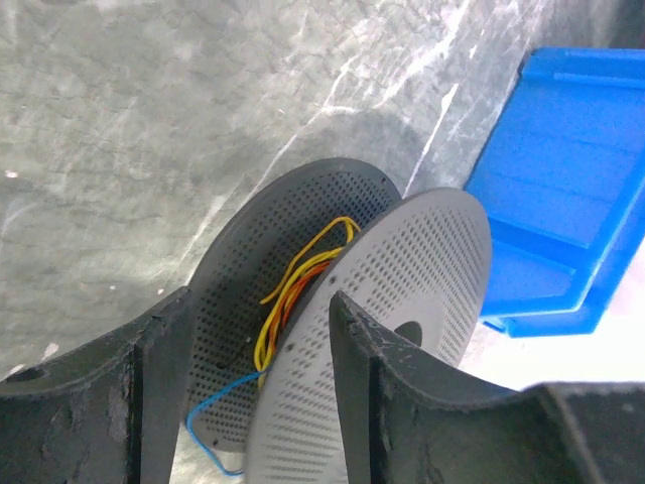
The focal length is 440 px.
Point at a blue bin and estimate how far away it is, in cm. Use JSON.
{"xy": [588, 146], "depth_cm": 29.8}
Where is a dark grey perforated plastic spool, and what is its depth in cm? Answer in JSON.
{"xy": [410, 269], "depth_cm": 20.4}
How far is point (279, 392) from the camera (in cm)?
16.9
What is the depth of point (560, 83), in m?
0.328
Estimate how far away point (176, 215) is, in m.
0.188
